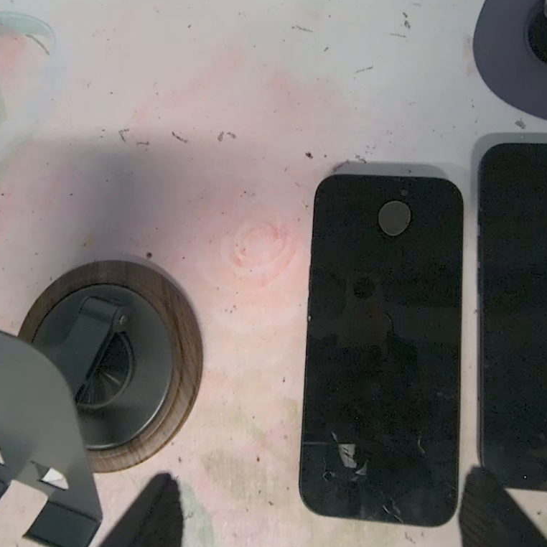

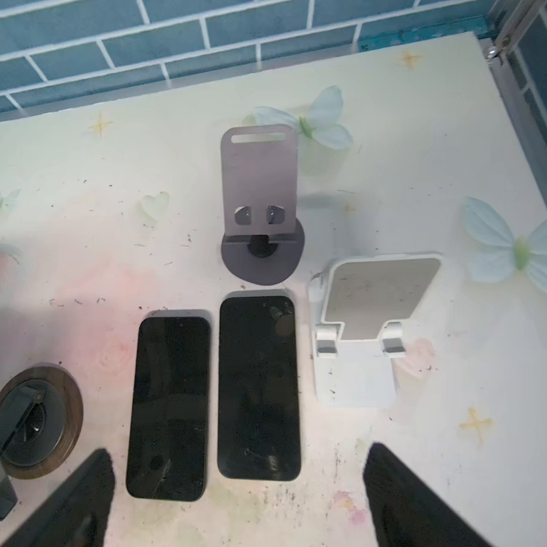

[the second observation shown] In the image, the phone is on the left.
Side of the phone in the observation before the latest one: right.
